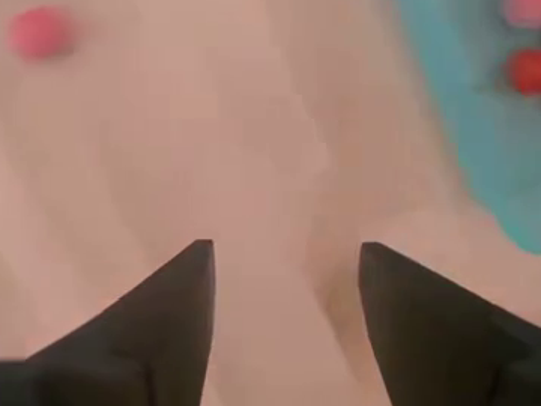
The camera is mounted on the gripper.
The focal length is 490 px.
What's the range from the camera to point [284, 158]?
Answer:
~30.5 centimetres
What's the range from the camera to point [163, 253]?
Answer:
~32.0 centimetres
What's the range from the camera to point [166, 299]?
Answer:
~7.7 centimetres
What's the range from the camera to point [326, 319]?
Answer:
~32.9 centimetres
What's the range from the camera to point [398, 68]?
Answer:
~29.2 centimetres
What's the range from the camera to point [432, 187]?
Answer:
~30.8 centimetres
